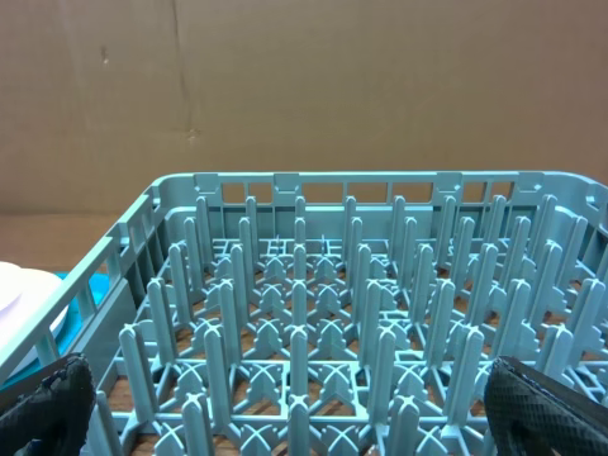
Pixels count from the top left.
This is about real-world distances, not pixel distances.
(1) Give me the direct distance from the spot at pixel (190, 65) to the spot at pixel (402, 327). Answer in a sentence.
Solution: The distance separating the spot at pixel (190, 65) and the spot at pixel (402, 327) is roughly 41.6cm.
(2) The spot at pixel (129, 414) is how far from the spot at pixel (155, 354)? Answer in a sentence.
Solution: A straight line from the spot at pixel (155, 354) to the spot at pixel (129, 414) would be 6.5cm long.
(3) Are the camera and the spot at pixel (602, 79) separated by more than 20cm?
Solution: yep
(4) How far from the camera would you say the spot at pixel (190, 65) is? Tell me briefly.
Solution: The depth at the spot at pixel (190, 65) is 53.2cm.
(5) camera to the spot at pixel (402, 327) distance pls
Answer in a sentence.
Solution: The spot at pixel (402, 327) lies at roughly 37.0cm from the camera.
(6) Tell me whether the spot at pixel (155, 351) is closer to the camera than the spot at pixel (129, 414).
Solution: nope
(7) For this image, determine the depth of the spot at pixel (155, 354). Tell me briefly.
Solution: The spot at pixel (155, 354) sits 33.5cm from the camera.
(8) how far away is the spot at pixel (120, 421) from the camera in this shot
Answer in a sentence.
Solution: Measured from the camera, the spot at pixel (120, 421) is 27.3cm away.
